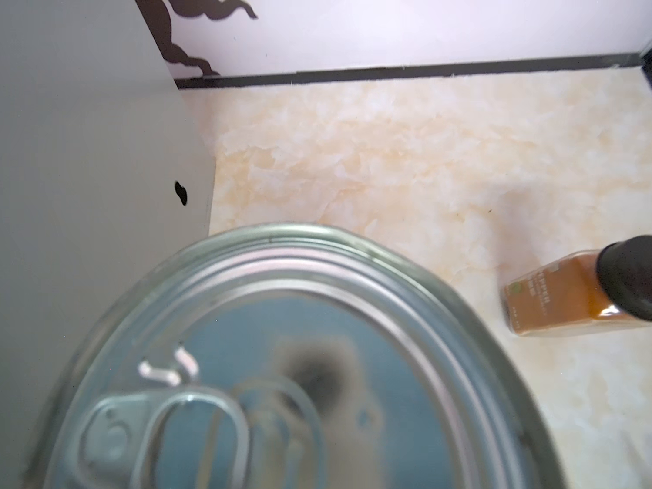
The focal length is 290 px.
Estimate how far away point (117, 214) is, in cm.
16.4
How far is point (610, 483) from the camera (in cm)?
21.0
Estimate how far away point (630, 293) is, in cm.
15.7
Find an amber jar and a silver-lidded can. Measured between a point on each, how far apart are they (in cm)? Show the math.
Amber jar: at (577, 285), depth ~ 18.1 cm
Silver-lidded can: at (342, 432), depth ~ 14.2 cm
Difference in the image plane ~ 16.5 cm
Depth difference = 18.1 - 14.2 = 3.9 cm
Distance = sqrt(difference in the image plane**2 + depth difference**2) = sqrt(16.5**2 + 3.9**2) = 17.0 cm
